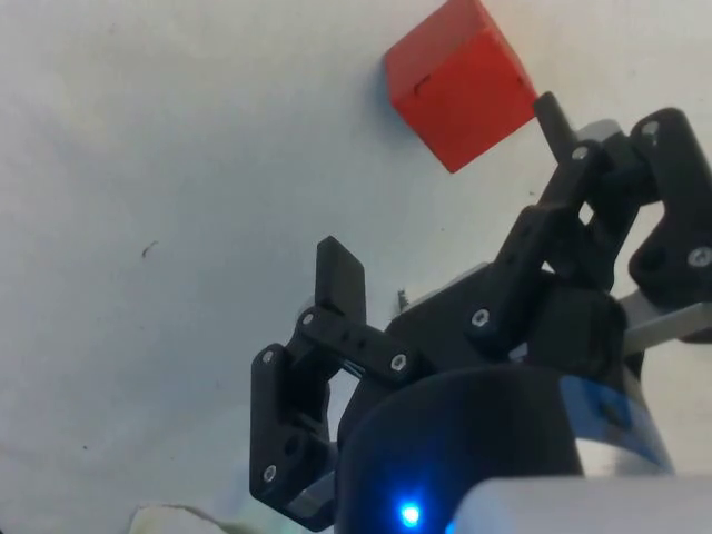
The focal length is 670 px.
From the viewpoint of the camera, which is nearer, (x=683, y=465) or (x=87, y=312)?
(x=87, y=312)

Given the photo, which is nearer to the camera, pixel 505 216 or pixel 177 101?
pixel 177 101

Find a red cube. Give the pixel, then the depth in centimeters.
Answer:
(461, 85), 28.7 centimeters

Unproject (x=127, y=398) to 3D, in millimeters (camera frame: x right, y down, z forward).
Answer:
(-168, 87, 497)

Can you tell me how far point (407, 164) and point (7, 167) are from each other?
8.48 inches

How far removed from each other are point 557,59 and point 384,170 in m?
0.10

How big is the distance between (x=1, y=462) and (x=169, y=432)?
0.475 feet

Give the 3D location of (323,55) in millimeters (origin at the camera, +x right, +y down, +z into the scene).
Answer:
(-17, -108, 329)

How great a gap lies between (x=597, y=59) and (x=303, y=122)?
149 mm

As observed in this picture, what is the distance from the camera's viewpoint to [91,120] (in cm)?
34.9

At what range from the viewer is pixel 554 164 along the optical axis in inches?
14.64

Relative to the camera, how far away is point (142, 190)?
37.8 centimetres

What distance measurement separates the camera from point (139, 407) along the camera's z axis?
0.50 meters

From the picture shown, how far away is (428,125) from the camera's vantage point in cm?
29.8

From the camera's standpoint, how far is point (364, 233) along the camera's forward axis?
0.40m

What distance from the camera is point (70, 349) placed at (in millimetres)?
461

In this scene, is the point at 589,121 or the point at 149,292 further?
the point at 149,292

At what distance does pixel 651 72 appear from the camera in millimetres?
339
